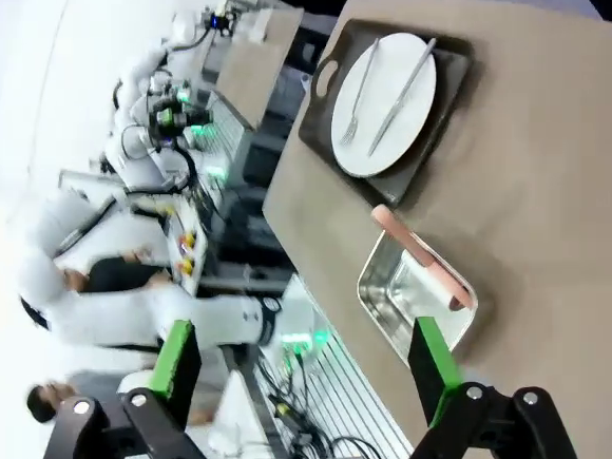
> If you stretched a string from the spot at pixel (365, 81) straight to the spot at pixel (236, 59), how long would it be in inches?
It's about 70.9 inches.
> is the spot at pixel (371, 370) nearer to camera compared to the spot at pixel (46, 83)
Reply YES or NO.
YES
> Where along the depth axis is the spot at pixel (577, 441), counting from the camera in inches?
The depth is 10.6 inches.
